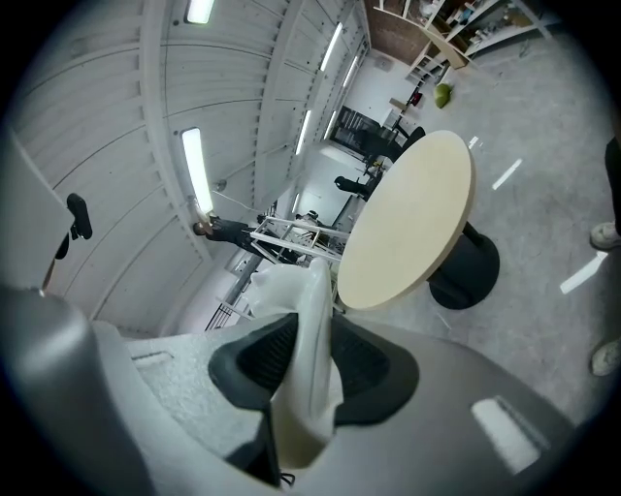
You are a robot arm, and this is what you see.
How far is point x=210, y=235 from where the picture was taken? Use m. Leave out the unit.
1.69
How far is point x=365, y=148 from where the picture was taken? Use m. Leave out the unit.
1.66
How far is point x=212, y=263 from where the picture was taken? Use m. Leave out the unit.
2.68
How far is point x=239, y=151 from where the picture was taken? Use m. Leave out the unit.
2.12
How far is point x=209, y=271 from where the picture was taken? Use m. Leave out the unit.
2.70
